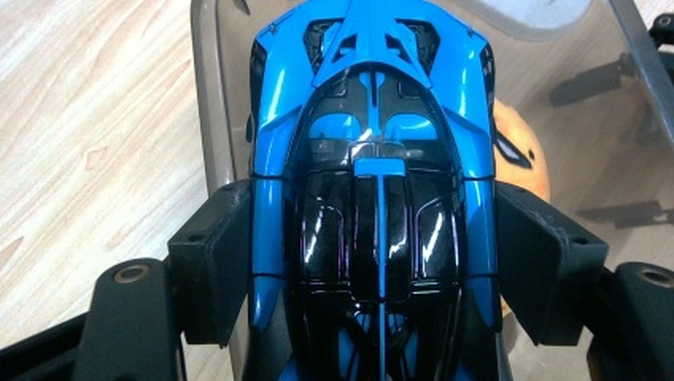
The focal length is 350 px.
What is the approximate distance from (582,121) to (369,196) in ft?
0.81

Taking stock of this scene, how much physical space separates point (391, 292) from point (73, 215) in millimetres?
262

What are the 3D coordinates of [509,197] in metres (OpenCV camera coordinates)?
(0.042, 0.002, 0.085)

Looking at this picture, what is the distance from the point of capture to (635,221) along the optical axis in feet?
0.75

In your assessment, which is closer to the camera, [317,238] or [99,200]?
[317,238]

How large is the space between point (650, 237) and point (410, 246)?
246 mm

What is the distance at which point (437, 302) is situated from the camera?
80 millimetres

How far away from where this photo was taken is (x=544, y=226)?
0.07m

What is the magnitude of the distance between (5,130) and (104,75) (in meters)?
0.08

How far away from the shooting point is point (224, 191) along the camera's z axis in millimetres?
89

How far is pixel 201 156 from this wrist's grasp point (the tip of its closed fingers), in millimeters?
181

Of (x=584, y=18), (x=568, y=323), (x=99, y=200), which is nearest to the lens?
(x=568, y=323)

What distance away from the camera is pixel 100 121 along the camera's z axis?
0.26m

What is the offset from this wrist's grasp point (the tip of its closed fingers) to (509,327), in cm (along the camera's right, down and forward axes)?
(10.3, 8.2, 11.1)

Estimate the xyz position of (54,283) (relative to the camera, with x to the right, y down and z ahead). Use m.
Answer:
(-0.195, 0.064, 0.237)

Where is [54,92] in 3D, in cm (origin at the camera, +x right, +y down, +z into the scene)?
(-22.1, -7.7, 26.8)

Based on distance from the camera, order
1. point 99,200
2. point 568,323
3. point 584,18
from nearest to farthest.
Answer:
point 568,323
point 99,200
point 584,18

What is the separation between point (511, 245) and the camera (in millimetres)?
83

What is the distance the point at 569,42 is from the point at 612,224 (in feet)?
0.47

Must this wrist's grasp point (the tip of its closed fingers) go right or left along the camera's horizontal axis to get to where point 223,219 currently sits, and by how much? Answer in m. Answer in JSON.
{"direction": "left", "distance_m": 0.034}

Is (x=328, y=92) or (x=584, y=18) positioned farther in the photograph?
(x=584, y=18)

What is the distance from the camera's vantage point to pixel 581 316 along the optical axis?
0.07 metres

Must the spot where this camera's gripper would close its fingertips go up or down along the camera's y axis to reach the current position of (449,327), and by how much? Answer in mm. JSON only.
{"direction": "down", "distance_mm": 25}

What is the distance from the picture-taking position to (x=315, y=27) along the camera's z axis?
0.09m

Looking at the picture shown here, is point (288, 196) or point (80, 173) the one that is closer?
point (288, 196)

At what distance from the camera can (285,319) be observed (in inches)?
3.22
